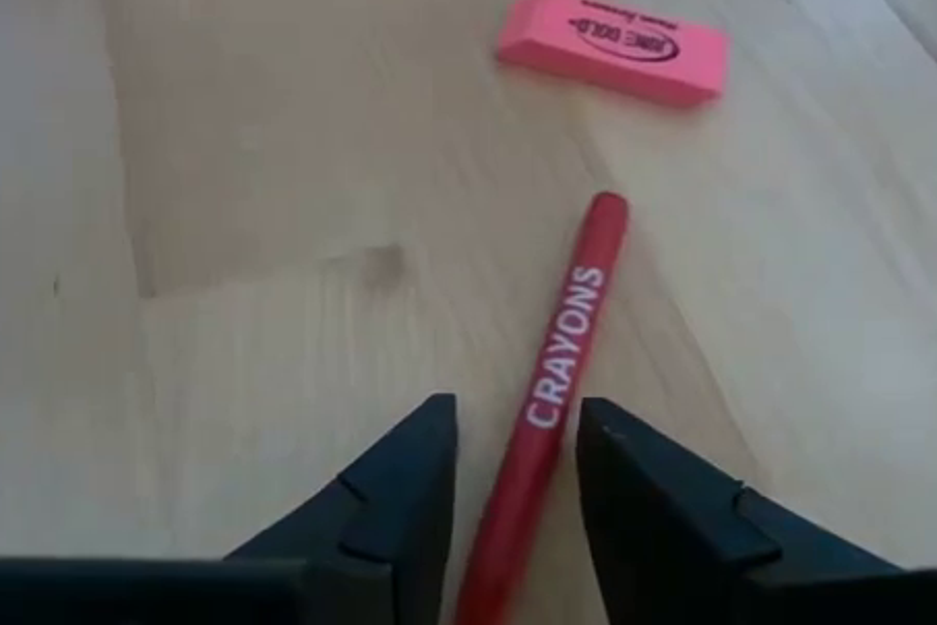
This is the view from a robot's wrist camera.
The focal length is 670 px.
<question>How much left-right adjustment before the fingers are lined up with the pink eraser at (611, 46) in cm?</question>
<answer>2.2 centimeters to the right</answer>
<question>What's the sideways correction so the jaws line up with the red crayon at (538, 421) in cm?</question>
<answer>0.2 centimeters to the right</answer>
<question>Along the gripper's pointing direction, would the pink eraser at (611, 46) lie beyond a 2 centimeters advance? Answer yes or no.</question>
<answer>yes</answer>
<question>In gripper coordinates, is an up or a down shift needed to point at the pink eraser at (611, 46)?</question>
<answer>up</answer>
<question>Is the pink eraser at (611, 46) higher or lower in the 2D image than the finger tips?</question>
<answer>higher</answer>
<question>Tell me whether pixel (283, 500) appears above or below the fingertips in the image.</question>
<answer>below</answer>
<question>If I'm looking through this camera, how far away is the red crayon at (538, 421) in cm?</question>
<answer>10.5 centimeters</answer>
